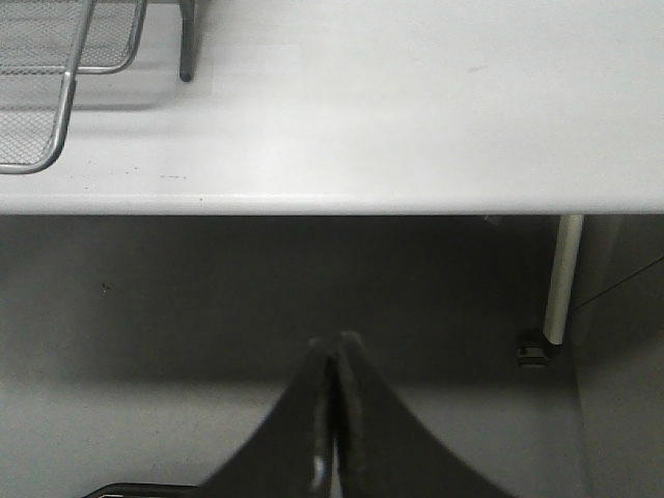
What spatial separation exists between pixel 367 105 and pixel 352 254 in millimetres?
774

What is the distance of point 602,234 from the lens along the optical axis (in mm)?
830

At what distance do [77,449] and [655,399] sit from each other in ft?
3.433

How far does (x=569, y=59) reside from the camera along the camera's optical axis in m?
0.433

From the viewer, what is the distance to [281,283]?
1.166 m

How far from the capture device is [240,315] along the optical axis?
1147mm

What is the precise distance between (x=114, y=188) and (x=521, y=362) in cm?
92.6

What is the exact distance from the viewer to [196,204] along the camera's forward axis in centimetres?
39.6

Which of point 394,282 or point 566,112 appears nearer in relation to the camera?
point 566,112

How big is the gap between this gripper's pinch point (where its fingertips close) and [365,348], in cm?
101.6

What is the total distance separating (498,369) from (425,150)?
31.62 inches

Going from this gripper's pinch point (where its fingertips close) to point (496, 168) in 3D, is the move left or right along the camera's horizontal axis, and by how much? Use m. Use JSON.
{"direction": "right", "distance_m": 0.127}

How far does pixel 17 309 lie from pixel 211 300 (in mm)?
448

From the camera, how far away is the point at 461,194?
390mm

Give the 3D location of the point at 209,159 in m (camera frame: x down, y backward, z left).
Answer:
(-0.062, -0.408, 0.095)

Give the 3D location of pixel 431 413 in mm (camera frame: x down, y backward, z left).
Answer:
(361, -1052, -210)

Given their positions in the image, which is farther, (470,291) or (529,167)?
(470,291)

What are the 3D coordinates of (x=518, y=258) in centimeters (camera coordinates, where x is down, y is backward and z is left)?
(4.9, -116.0, -42.9)

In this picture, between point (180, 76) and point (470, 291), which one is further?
point (470, 291)

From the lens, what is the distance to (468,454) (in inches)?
40.04

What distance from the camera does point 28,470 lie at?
1.050 m

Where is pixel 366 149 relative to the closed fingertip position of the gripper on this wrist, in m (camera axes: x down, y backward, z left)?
(-0.101, -0.290, -0.027)

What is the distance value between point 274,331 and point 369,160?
0.792m

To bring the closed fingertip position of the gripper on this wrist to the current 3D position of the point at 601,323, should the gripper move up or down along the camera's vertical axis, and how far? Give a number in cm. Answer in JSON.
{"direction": "down", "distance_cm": 11.3}

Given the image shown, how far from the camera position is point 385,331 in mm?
1117
